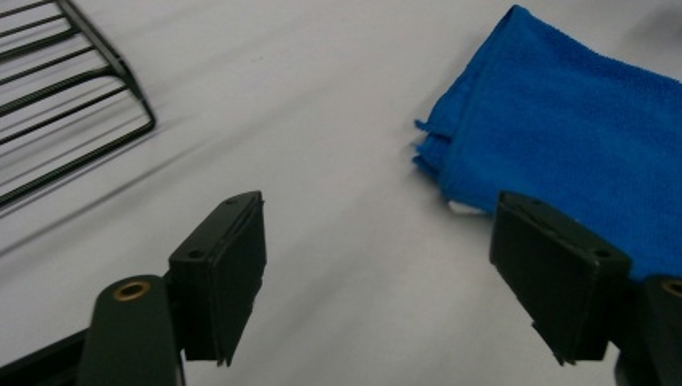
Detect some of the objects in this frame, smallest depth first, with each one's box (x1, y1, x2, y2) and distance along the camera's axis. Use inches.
- black wire rack: [0, 0, 156, 207]; 8.0 in
- blue towel: [415, 6, 682, 281]; 8.2 in

